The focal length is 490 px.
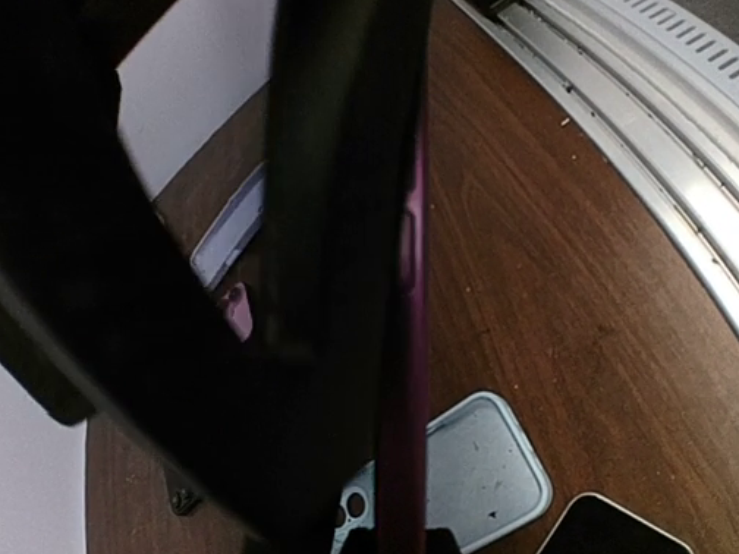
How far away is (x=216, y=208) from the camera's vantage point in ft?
1.912

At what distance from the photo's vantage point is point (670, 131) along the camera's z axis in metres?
0.254

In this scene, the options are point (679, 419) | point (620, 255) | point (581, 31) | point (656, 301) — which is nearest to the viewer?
point (679, 419)

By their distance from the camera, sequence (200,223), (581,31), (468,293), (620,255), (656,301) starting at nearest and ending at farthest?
(656,301)
(620,255)
(468,293)
(581,31)
(200,223)

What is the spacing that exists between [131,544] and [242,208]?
1.273ft

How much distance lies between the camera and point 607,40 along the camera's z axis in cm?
31.0

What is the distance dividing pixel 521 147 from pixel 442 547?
29.7cm

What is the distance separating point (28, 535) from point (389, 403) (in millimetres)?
673

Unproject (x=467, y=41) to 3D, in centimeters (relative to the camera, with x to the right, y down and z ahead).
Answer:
(8.7, -21.7, 41.3)

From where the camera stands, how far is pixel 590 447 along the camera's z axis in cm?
21.8

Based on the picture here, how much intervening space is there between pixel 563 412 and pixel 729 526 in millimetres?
104

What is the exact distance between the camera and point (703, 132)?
0.239m

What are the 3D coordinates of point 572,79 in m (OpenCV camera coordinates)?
(0.145, -0.145, 0.319)

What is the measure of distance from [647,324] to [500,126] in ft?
0.613

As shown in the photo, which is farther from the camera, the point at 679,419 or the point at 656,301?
the point at 656,301

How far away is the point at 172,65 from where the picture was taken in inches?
26.07

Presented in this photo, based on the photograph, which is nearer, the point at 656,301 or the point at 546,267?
the point at 656,301

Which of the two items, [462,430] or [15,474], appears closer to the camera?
[462,430]

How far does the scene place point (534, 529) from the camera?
0.710 feet

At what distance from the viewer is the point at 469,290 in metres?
0.304

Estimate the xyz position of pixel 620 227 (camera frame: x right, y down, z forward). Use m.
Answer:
(0.142, -0.029, 0.255)

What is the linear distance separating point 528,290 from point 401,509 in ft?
0.760

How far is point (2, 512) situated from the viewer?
0.460 meters
